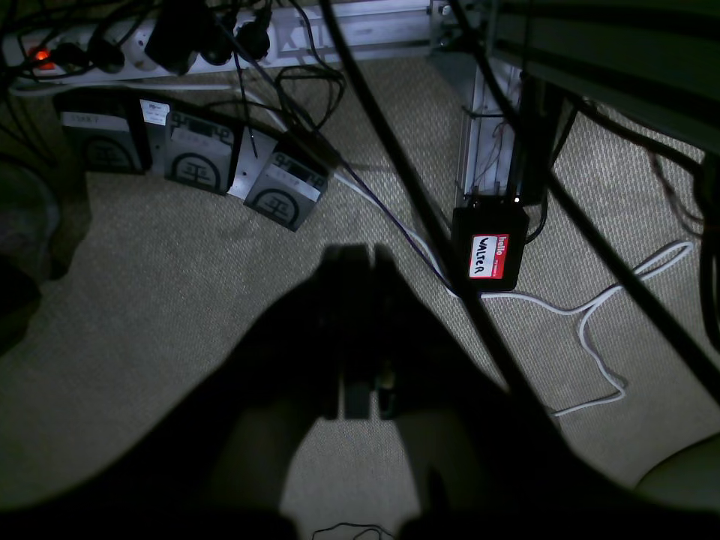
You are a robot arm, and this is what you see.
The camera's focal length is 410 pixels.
**Of the spot at <112, 147> and the spot at <425, 268>, which lies nearer to the camera?**
spot at <112, 147>

**Estimate depth: the spot at <115, 410>. In m, please.**
0.864

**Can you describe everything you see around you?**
I see a dim patch of greyish carpet with black and white cables running across it. Plugs sit in a power strip along the top, with three grey and black devices below it, and a black box with a red and white sticker is to the right. The dark shape of my gripper fills the lower middle of the view.

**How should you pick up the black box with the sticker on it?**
I should grip it gently by its body and avoid pulling on any nearby cables.

**How far into the scene is the power strip @ <88, 45>, counting from the camera? In m, please.**
0.421

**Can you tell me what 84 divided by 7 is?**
12

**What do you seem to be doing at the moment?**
My gripper seems to be over the carpet near some electrical gear, but the exact task isn't clear.

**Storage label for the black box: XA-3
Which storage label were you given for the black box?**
XA-3

